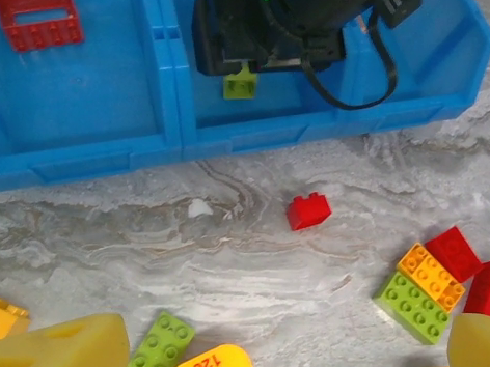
Input: When swapping the long green brick @ x=158, y=355 and the little red brick @ x=308, y=210, which object travels toward the left of the frame: the long green brick @ x=158, y=355 or the little red brick @ x=308, y=210?
Output: The little red brick
Input: Which side of the orange brick @ x=434, y=274, left or right as the camera sees it, would you poke so that it slides farther from the little red brick @ x=308, y=210?
Output: Left
Input: Seen from the camera, is the motion right or left when the hand shifts sideways from where the long green brick @ x=158, y=355 is to where the orange brick @ x=434, y=274 is?
Output: Right
